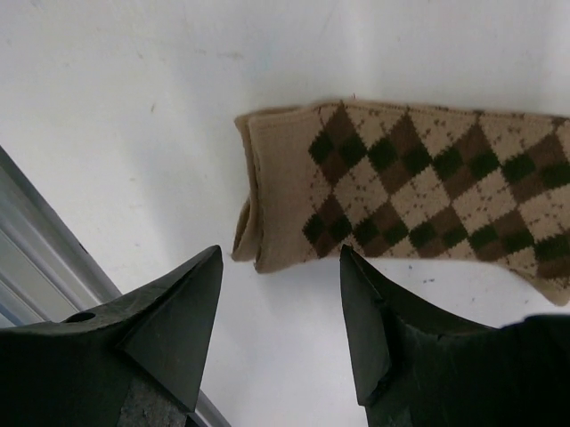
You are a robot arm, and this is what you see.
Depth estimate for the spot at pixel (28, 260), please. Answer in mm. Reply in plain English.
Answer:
The z-distance from the camera to the spot at pixel (28, 260) is 196 millimetres.
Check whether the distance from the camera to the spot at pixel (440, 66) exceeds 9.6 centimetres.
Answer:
Yes
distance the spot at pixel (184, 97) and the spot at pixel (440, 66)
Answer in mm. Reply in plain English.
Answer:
The direct distance between the spot at pixel (184, 97) and the spot at pixel (440, 66) works out to 100 millimetres.
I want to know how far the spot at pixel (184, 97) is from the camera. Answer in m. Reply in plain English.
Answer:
The spot at pixel (184, 97) sits 0.141 metres from the camera.
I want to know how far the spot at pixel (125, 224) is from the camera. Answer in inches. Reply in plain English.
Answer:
Looking through the camera, the spot at pixel (125, 224) is about 7.1 inches away.
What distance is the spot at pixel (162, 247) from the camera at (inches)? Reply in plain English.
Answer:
The spot at pixel (162, 247) is at a depth of 7.5 inches.
